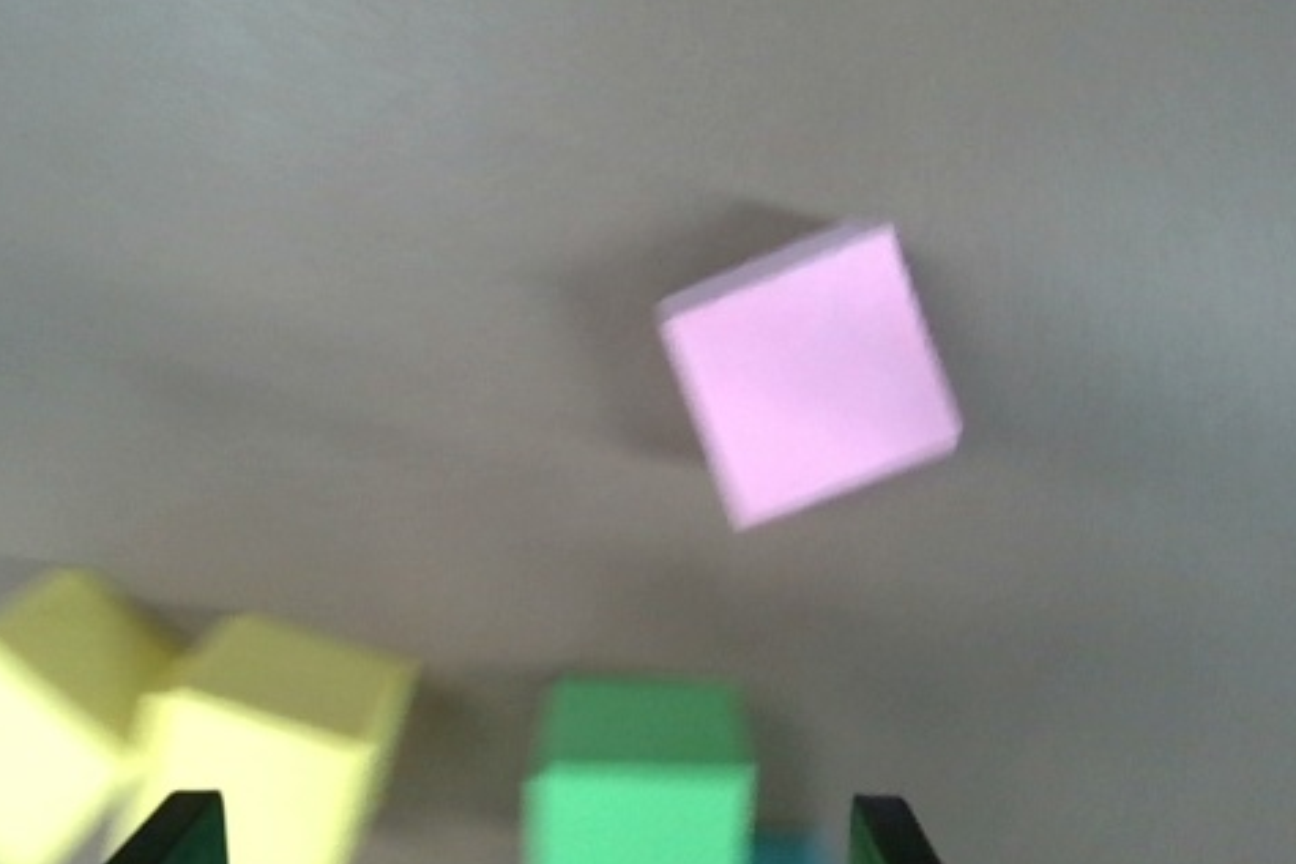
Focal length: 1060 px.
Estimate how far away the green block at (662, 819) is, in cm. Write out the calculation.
Actual span ≈ 6.5 cm
Endpoints: (525, 815), (749, 822)
Span in pixels = √((749 − 525)² + (822 − 815)²) = 224 px
Depth = focal length × actual span ÷ span in pixels = 1060 × 6.5 ÷ 224 = 30.8 cm
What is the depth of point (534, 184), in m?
0.325
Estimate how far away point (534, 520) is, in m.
0.353
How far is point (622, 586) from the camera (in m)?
0.357
